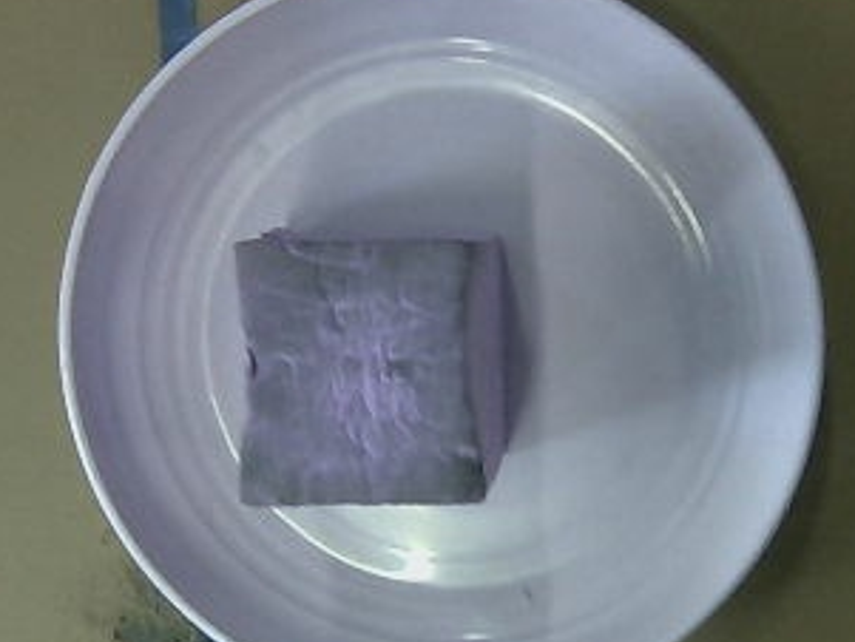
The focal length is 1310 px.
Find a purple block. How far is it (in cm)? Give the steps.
Pixel: (379, 333)
Edges: (371, 241), (375, 502)
Size in pixels = sqrt((375 - 371)^2 + (502 - 241)^2) = 261 px
Actual size: about 6.1 cm
Distance from the camera = focal length * actual size / size in pixels = 1310 * 6.1 / 261 = 30.6 cm
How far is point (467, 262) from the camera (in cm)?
30.1
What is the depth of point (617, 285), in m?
0.36
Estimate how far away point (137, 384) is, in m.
0.35
